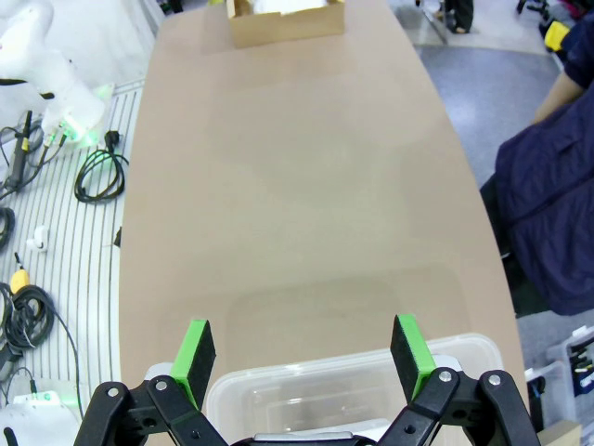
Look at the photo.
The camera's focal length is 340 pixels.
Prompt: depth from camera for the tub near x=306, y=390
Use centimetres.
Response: 41.9

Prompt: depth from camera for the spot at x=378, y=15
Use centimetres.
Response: 69.3

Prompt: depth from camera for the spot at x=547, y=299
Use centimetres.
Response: 55.2

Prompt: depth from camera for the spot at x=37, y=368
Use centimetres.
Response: 55.5

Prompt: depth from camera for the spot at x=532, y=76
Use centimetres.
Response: 181.3

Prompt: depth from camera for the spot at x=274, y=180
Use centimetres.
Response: 53.3

